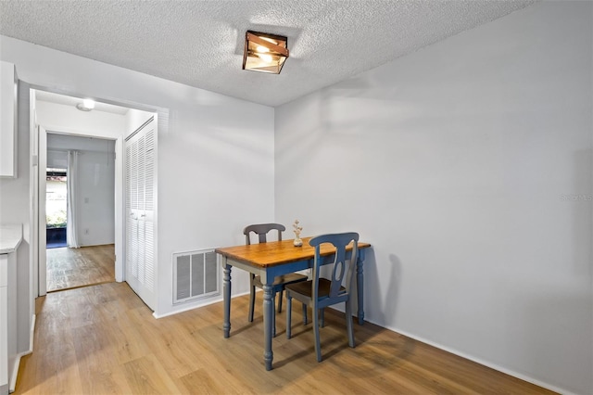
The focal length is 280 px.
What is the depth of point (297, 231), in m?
2.520
